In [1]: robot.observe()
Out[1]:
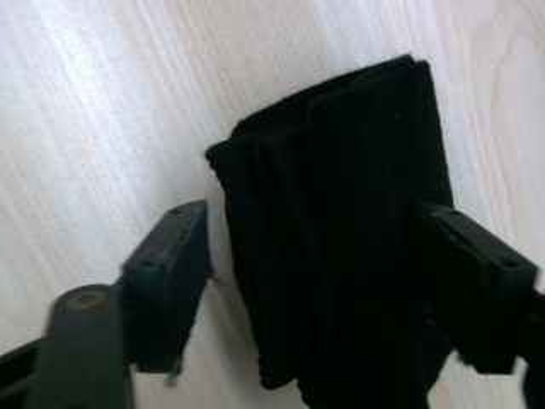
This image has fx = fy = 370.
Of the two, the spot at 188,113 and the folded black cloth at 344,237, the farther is the spot at 188,113.
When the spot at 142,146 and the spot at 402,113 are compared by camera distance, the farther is the spot at 142,146.
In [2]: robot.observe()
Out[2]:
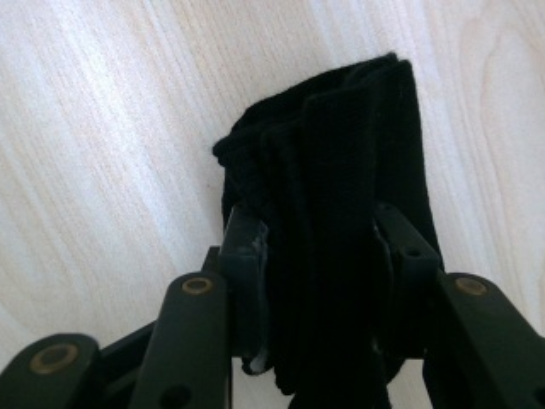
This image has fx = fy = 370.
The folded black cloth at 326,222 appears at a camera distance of 8.7 centimeters.
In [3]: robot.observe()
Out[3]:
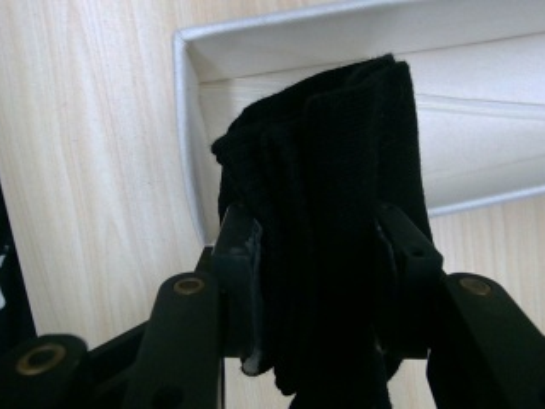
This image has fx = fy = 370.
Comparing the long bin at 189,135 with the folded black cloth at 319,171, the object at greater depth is the long bin.
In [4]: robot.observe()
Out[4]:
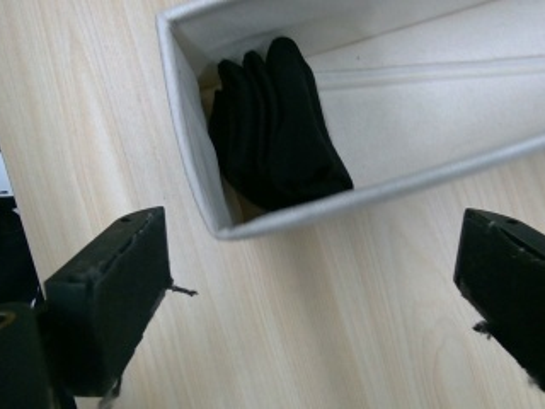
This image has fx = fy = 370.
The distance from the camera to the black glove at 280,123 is 22.7 centimeters.
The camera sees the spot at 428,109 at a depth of 25.4 centimeters.
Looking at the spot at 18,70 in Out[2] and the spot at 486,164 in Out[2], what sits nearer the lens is the spot at 18,70 in Out[2].
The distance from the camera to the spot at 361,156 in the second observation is 8.5 centimeters.
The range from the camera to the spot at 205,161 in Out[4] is 18.5 centimeters.
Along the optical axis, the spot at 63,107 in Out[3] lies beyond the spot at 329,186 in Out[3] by 16.5 centimeters.
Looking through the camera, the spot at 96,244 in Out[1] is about 12.2 centimeters away.
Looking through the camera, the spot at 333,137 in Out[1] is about 8.4 centimeters away.
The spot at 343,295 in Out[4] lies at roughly 25.5 centimeters from the camera.
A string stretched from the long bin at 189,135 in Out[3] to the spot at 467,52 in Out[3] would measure 22.6 centimeters.
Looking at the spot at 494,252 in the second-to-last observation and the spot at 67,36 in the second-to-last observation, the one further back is the spot at 494,252 in the second-to-last observation.
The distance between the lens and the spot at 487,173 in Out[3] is 28.6 centimeters.
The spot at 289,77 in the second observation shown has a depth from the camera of 13.2 centimeters.
